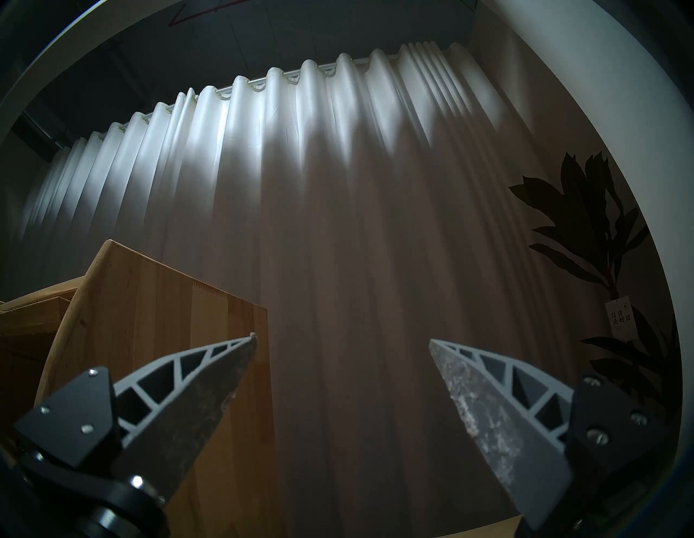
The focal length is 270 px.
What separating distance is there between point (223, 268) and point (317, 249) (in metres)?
0.405

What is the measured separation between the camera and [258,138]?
4.526 ft

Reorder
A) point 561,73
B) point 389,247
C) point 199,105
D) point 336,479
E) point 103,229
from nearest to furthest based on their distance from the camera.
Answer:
point 561,73 < point 336,479 < point 389,247 < point 103,229 < point 199,105

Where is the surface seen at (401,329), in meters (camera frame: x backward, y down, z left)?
(-0.897, 0.214, -0.200)

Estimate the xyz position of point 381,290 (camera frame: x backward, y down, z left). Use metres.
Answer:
(-0.962, 0.085, -0.140)

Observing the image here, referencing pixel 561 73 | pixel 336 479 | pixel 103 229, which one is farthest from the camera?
pixel 103 229

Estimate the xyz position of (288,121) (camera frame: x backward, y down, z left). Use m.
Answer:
(-1.378, -0.791, 0.295)

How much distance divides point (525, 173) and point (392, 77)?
89.0 cm

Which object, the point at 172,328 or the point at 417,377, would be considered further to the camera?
the point at 417,377

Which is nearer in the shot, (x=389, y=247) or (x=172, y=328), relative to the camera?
(x=172, y=328)

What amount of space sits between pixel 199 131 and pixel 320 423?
1592 millimetres

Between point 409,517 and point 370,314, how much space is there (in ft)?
2.199

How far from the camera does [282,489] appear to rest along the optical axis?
753 millimetres

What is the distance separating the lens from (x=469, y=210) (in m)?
1.037

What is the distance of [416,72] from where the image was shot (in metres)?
1.347

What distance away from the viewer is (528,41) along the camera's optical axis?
0.449 metres

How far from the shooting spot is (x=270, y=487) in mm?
349

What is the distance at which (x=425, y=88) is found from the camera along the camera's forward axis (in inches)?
50.74

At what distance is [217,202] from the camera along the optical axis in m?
1.215

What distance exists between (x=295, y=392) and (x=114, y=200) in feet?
4.706

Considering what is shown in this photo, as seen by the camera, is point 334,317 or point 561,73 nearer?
point 561,73

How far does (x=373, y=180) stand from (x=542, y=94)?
0.970 m

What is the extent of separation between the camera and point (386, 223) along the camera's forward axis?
106.0cm
